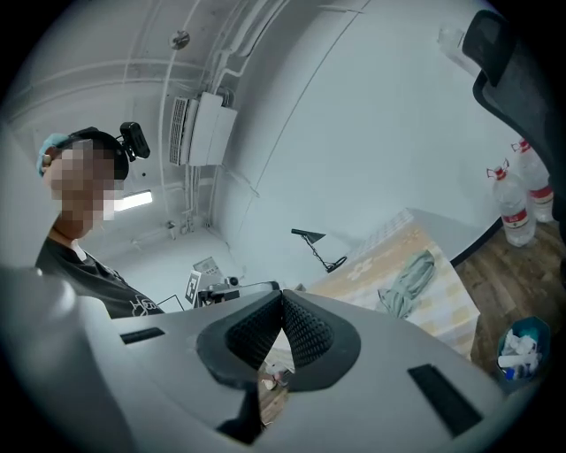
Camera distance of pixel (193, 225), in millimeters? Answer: About 2760 millimeters.
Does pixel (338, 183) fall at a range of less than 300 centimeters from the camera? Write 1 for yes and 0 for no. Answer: 1
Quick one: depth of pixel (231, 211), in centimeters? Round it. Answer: About 245 centimeters.
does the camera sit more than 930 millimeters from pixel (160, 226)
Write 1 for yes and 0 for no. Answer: 1
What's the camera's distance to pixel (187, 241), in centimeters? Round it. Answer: About 264 centimeters.
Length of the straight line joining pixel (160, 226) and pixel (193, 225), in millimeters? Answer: About 731 millimeters.
